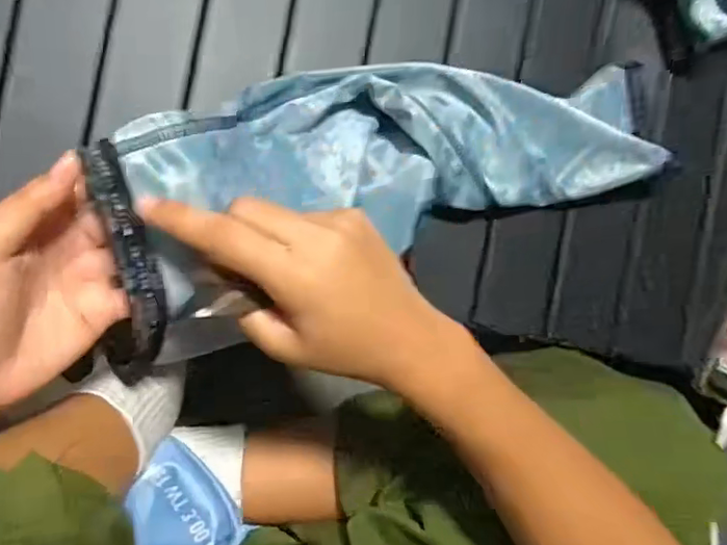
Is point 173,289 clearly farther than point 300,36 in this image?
No

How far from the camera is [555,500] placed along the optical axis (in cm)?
30.6

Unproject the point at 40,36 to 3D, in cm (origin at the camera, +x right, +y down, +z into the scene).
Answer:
(-20.8, -15.2, 36.3)

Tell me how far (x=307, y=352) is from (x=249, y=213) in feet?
0.224

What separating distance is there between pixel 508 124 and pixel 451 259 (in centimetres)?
10.1

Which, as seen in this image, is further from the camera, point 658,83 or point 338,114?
point 658,83

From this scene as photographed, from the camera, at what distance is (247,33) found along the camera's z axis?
40.9 cm

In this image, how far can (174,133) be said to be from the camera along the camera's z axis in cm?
28.5

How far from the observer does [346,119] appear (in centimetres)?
42.4

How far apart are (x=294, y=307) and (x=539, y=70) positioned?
0.316 meters

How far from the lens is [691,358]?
0.516m

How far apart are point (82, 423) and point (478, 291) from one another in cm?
29.0

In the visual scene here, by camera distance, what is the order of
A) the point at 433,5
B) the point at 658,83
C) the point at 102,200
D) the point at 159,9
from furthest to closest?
the point at 658,83
the point at 433,5
the point at 159,9
the point at 102,200

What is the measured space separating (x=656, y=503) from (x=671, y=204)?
22.8 cm

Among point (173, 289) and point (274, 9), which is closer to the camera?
point (173, 289)

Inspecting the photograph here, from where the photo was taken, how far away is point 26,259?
0.807 feet

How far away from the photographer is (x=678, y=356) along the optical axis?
1.682 ft

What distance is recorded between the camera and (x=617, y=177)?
0.469m

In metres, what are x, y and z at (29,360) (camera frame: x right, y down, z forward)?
(-0.156, 0.041, 0.260)

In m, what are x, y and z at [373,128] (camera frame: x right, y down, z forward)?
(0.005, -0.100, 0.429)

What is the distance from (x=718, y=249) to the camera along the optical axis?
1.721ft

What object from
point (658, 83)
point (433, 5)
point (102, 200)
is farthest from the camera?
point (658, 83)

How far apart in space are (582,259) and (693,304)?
97 mm
